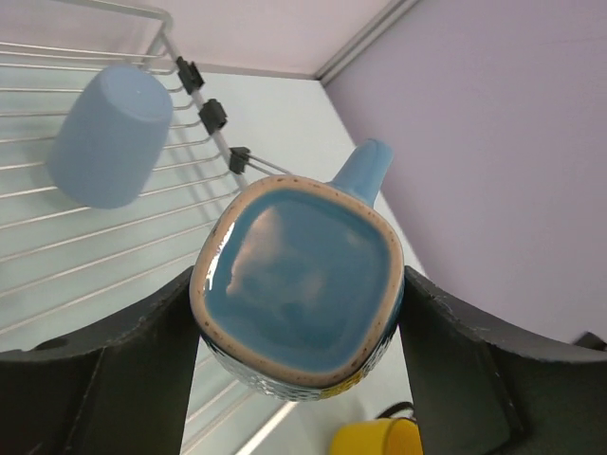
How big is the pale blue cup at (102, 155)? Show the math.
True size ≈ 12.0 cm
Edges: (78, 202), (146, 73)
Size in the image = sqrt((146 - 78)^2 + (202 - 73)^2) = 146 px
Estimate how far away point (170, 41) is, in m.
0.43
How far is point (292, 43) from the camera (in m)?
0.65
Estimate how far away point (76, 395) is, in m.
0.07
